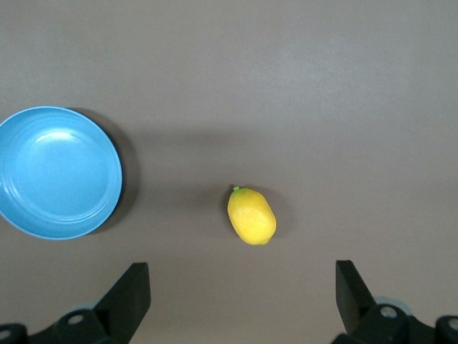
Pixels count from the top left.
Considering only straight-line distance, is the lemon more than 100 mm from the gripper's fingertips?
Yes

Is the blue plate at pixel (57, 172) within a 300 mm straight-line reach from the fingertips of the gripper?
No

